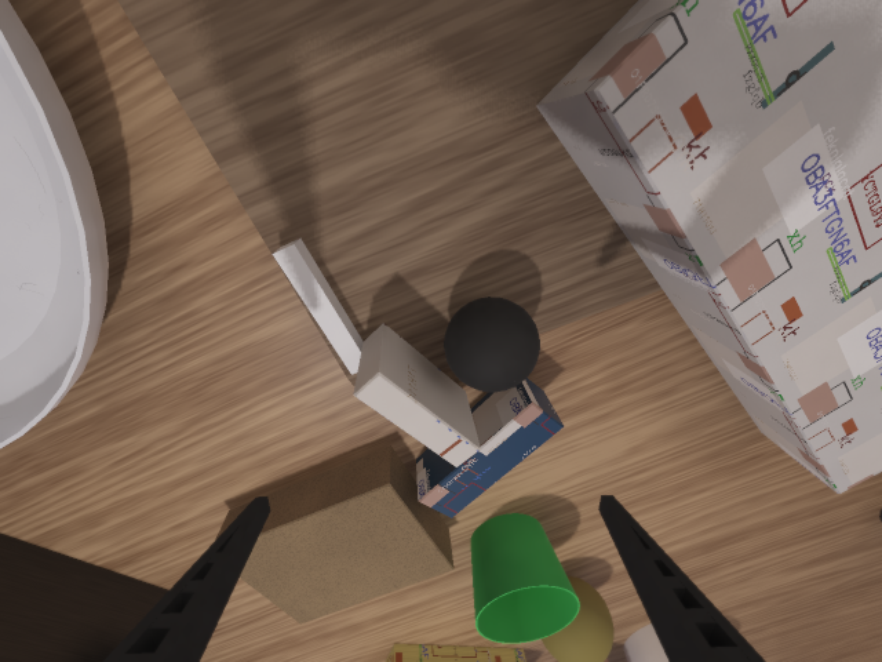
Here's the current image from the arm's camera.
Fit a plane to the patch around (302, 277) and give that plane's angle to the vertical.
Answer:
90°
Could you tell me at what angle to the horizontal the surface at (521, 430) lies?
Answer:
0°
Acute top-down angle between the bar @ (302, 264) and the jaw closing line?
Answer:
67°
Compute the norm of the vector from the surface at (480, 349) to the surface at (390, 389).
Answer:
0.039 meters
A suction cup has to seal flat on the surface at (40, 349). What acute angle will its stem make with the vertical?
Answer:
23°
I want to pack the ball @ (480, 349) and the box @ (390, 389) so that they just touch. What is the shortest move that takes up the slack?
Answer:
0.012 meters
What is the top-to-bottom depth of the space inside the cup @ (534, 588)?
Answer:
0.049 meters
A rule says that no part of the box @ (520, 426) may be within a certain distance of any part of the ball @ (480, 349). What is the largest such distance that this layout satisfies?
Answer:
0.014 meters
